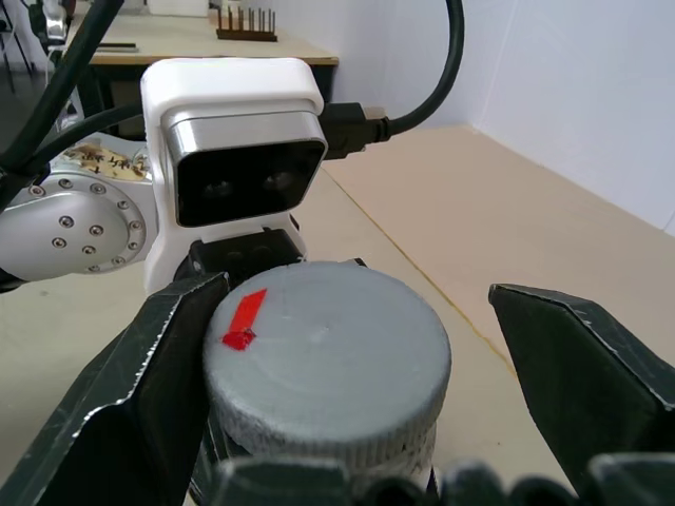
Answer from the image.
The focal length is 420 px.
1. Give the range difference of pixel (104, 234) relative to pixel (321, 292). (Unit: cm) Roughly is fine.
The gap is 10 centimetres.
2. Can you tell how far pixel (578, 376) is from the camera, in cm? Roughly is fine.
Close to 7 centimetres.
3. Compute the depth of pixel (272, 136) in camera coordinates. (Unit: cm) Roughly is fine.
11 centimetres or so.
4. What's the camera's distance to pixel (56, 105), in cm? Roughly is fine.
Approximately 12 centimetres.
